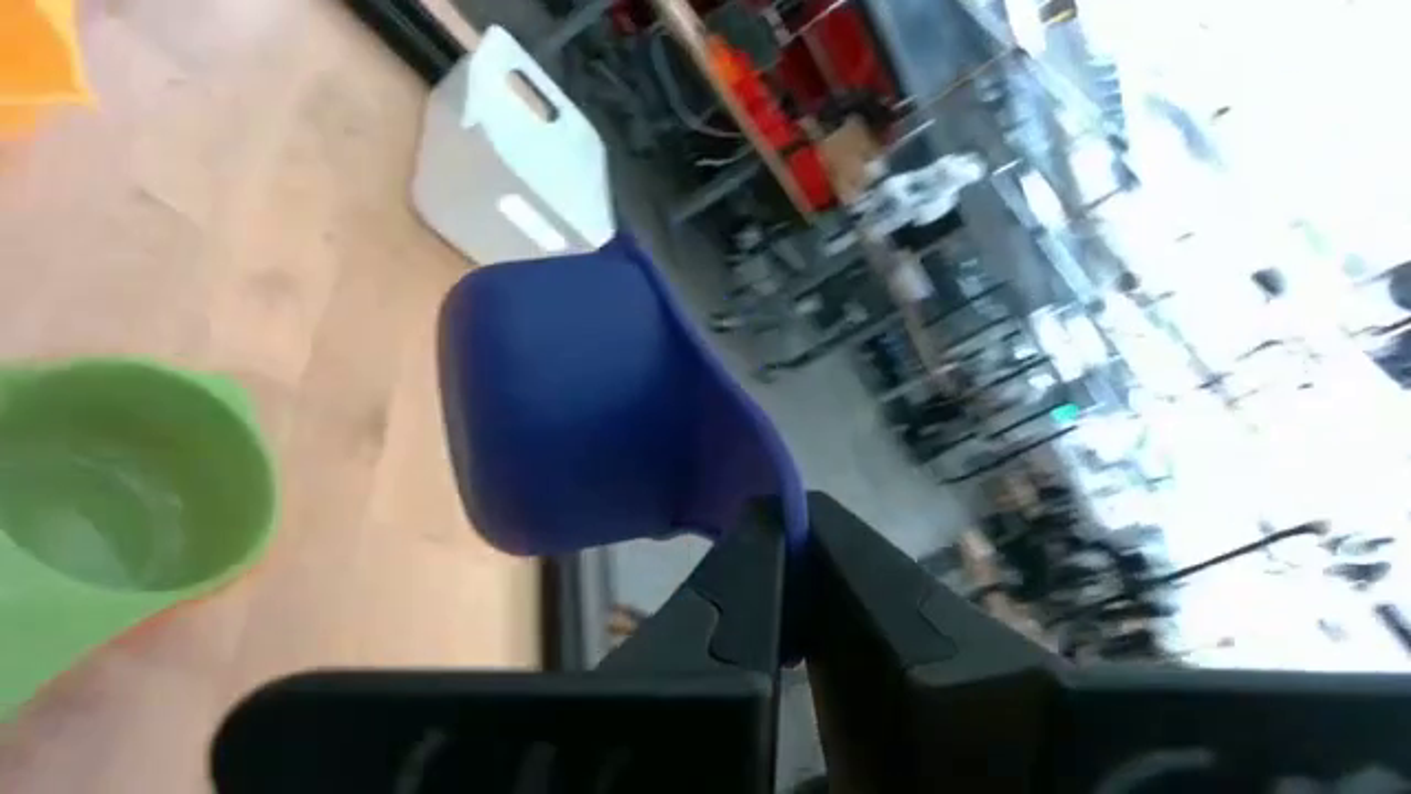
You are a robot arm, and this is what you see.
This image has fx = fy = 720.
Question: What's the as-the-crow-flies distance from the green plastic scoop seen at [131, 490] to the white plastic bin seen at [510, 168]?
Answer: 30.1cm

